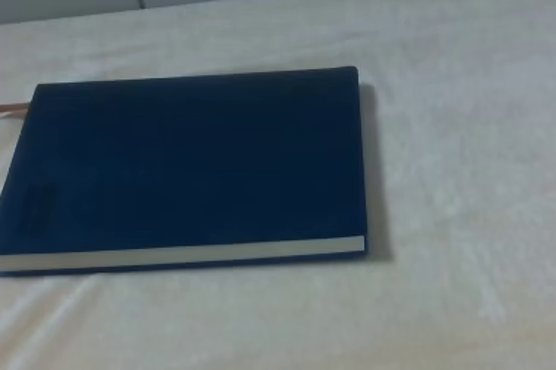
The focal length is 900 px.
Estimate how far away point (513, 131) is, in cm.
54.9
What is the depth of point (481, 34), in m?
0.62
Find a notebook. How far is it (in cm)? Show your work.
Pixel: (207, 170)
Opposite edges: (7, 181), (361, 161)
Apparent size = sqrt((361 - 7)^2 + (181 - 161)^2) = 355 px
Actual size ≈ 20.8 cm
Depth = focal length * actual size / apparent size = 900 * 20.8 / 355 = 52.7 cm
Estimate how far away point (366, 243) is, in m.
0.48
